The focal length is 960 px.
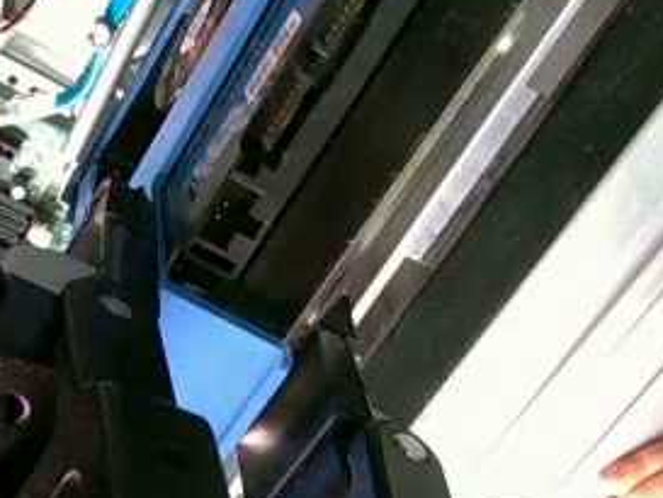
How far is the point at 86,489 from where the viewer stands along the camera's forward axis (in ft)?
0.277

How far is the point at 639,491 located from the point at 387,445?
14.17 inches

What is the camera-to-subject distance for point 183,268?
0.143 m

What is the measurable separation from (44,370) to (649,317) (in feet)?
1.224

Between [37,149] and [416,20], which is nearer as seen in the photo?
[416,20]

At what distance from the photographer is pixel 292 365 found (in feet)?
0.477

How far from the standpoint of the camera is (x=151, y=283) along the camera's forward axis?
12.7 cm

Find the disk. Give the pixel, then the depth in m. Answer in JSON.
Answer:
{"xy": [329, 6], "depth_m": 0.137}

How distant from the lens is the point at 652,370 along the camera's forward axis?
0.449 metres

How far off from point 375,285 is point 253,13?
3.86 inches

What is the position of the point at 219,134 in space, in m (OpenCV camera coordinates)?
(-0.017, -0.017, 0.146)

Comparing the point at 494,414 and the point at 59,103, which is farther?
the point at 494,414

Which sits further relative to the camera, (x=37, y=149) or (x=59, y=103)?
(x=37, y=149)

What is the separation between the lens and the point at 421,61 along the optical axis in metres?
0.140

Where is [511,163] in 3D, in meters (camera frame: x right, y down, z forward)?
(0.037, -0.018, 0.218)

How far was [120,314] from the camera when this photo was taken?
0.380ft

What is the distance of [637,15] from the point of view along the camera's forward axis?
0.687ft
